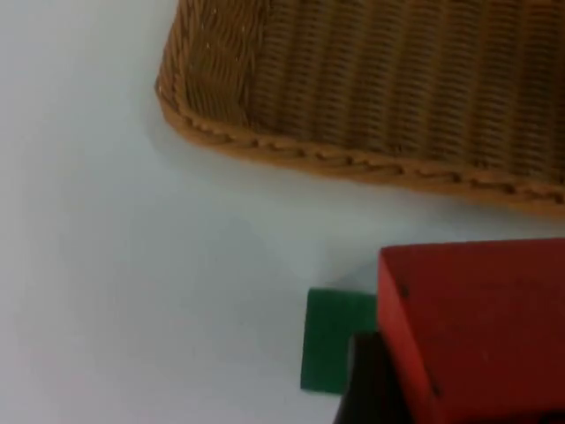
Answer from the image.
the point at (385,135) depth beyond the point at (455,168): 6.5 centimeters
the point at (364,208) depth beyond the point at (349,386): 23.7 centimeters
the point at (263,205) distance from viewpoint: 33.5 centimeters
depth to the point at (140,385): 31.6 centimeters
line length the point at (364,208) to the point at (140,385): 16.8 centimeters
the point at (210,247) distance from lens: 33.2 centimeters
